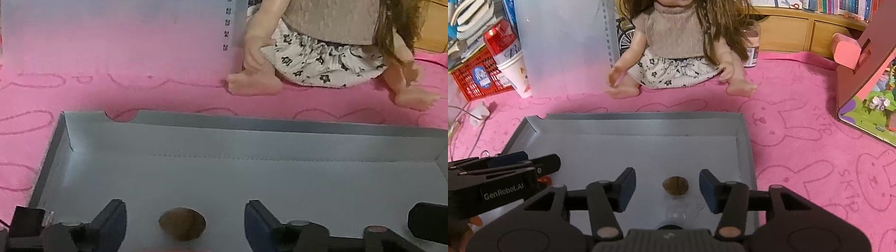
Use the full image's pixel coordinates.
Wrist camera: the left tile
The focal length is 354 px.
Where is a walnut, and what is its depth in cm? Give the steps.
Pixel: (183, 223)
Edge pixels: (162, 214), (201, 234)
Span in pixels = √((201 - 162)² + (234 - 214)²) = 44 px
True span ≈ 2.4 cm
Distance from the camera = focal length · true span / span in pixels = 354 · 2.4 / 44 = 19.3 cm
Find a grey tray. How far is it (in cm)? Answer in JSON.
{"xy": [284, 136], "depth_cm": 22.5}
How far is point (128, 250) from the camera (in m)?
0.18
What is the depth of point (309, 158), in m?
0.23
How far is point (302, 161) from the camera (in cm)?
23.2
